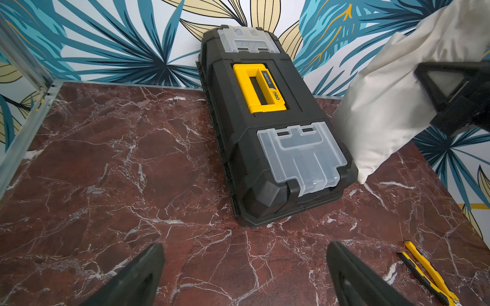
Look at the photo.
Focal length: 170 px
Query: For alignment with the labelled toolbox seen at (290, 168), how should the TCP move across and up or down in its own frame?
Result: It's 6.4 cm to the right and 4.0 cm down.
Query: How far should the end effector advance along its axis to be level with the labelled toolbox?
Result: 14.4 cm from the fingertips.
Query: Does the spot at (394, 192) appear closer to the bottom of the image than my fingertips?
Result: No.
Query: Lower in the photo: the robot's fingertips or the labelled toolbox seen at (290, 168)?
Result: The robot's fingertips are lower in the photo.
